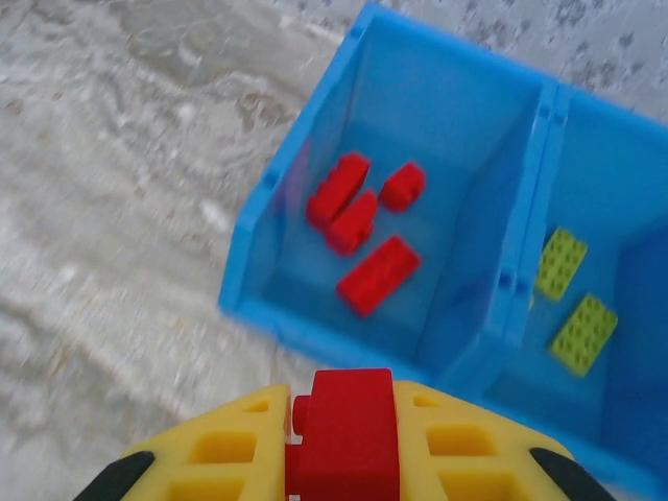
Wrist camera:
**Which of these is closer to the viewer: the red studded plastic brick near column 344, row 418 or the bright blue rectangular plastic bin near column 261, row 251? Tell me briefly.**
That would be the red studded plastic brick.

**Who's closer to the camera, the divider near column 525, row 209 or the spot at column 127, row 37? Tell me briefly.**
The divider near column 525, row 209 is nearer.

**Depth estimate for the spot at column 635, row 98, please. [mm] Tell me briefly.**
I'd say 420 mm.

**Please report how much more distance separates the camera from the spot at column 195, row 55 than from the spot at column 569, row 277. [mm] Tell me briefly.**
54 mm, approximately.

